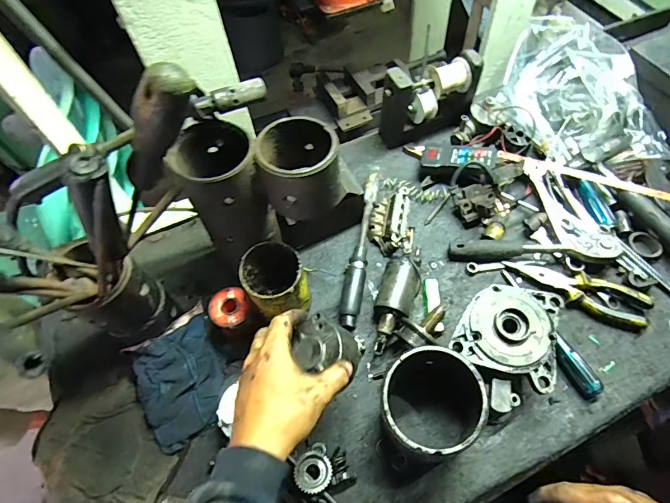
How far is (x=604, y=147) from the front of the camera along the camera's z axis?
64.3 centimetres

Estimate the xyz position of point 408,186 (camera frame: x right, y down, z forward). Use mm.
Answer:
(125, -110, 680)

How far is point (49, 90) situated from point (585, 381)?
866 millimetres

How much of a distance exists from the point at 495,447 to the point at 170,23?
2.335 ft

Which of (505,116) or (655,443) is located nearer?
(505,116)

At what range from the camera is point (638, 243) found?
0.606 metres

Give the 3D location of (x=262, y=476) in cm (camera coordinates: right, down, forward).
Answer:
(-5.5, 17.4, 32.1)

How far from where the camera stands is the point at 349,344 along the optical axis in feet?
1.495

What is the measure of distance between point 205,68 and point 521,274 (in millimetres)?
587

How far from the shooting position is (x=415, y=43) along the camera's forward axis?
1.122 metres

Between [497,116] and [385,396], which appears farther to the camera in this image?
[497,116]

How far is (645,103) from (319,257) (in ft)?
1.903

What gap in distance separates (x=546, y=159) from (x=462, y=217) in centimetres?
19.1

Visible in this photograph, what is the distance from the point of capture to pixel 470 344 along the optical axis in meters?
0.487

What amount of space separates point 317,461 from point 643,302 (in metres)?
0.483

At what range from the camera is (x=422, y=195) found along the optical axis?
0.675 meters

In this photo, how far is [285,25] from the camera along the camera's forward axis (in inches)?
88.01

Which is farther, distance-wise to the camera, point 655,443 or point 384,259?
point 655,443

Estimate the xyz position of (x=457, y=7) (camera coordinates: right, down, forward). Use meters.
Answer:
(0.505, -0.999, 1.643)

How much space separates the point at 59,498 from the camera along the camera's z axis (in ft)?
1.565

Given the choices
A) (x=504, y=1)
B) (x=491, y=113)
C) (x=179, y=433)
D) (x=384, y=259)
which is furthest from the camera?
(x=504, y=1)

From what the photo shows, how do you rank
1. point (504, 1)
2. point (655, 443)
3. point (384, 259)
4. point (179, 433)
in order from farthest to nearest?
point (655, 443), point (504, 1), point (384, 259), point (179, 433)

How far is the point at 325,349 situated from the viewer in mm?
448
